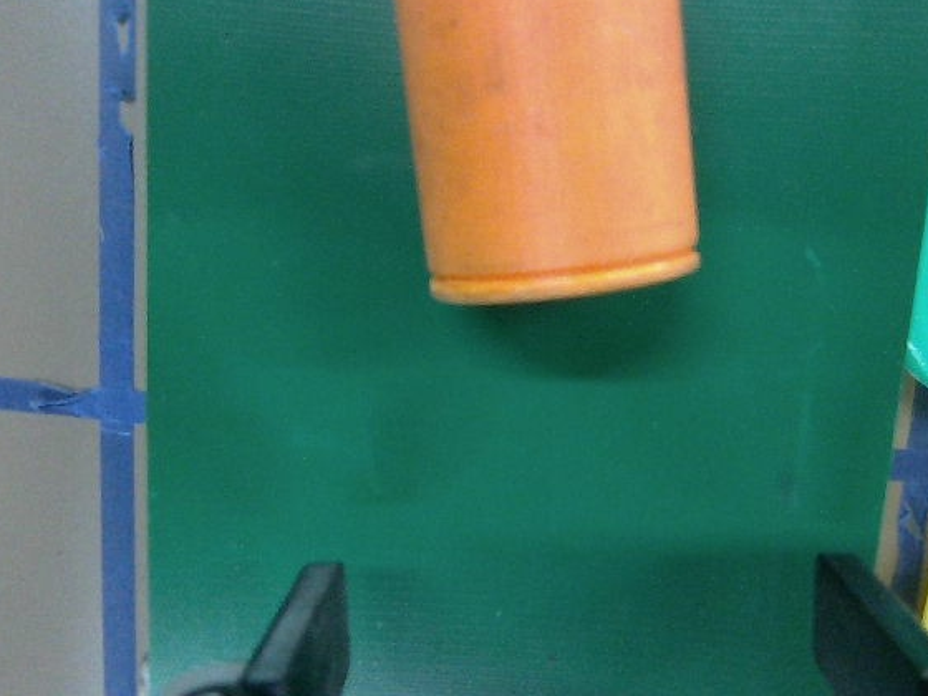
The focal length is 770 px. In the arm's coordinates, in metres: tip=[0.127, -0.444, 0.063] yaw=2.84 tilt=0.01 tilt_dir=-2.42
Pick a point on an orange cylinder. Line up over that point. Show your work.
Orange cylinder: pixel (542, 45)
Where the gripper would land: (575, 575)
Error right in the picture ≈ -0.007 m
Error up in the picture ≈ 0.099 m
Picture right, in the arm's axes = (cos(yaw), sin(yaw)) = (cos(2.84), sin(2.84)) = (-0.955, 0.297)
Picture up, in the arm's axes = (-sin(yaw), cos(yaw)) = (-0.297, -0.955)
Move = error right · picture right + error up · picture up = -0.007 · (-0.955, 0.297) + 0.099 · (-0.297, -0.955) = (-0.023, -0.097) m
New position = tip + move = (0.127, -0.444) + (-0.023, -0.097) = (0.104, -0.541) m
Distance to move = √((-0.023)² + (-0.097)²) = 0.100 m
Lined up before the move (within 0.02 m)? 0.100 ≥ 0.02, so no
